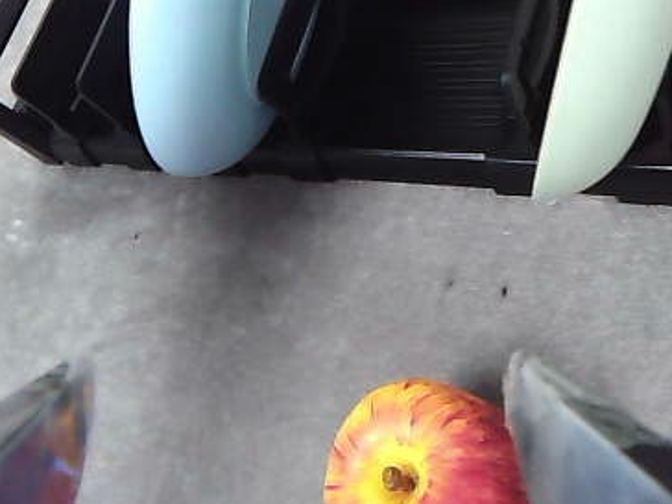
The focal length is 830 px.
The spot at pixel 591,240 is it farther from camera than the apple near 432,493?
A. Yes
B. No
A
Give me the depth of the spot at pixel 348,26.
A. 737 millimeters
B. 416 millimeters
B
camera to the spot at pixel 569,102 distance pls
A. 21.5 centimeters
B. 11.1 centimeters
A
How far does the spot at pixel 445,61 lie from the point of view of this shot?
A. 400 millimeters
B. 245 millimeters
A
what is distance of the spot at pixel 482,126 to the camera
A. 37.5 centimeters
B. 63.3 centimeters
A
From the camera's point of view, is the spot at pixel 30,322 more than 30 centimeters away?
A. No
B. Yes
B
